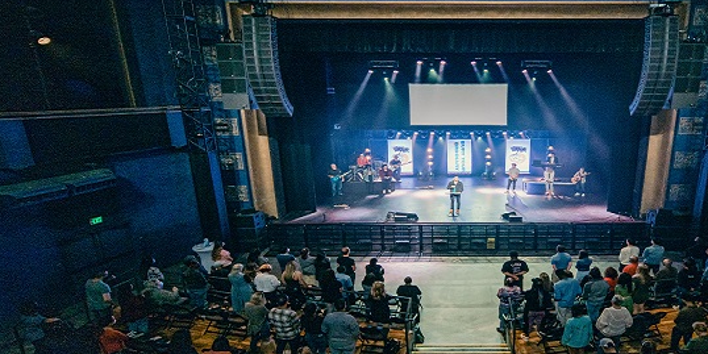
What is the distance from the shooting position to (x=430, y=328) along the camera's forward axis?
878cm

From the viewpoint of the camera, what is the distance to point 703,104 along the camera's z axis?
9842 mm

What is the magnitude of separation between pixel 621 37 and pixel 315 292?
1165cm

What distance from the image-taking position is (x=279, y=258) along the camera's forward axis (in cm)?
990

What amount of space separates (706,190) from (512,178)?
7534 mm

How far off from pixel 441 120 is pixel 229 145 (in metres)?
8.56

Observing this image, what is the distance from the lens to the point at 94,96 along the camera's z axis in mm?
13029

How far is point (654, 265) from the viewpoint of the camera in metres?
8.29

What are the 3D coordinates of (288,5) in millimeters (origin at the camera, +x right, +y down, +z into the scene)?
(-1630, -5252, 13364)

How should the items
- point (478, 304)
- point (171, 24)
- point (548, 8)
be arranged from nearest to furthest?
point (478, 304) → point (548, 8) → point (171, 24)

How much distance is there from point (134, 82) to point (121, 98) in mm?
548

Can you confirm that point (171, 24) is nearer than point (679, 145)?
No

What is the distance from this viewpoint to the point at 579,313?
576 centimetres

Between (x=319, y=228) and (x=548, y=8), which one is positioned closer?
(x=548, y=8)

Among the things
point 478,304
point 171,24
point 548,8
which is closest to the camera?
point 478,304

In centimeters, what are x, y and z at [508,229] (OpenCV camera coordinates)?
(511, 170, 1211)

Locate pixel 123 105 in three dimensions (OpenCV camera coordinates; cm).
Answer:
(-582, -194, 1313)

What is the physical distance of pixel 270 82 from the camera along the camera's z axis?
13.2 metres

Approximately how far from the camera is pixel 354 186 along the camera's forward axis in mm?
18814

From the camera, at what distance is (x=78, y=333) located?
8.06 meters

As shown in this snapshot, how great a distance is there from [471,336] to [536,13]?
9.64 m

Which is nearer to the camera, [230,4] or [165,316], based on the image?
[165,316]

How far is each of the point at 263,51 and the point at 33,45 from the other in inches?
196
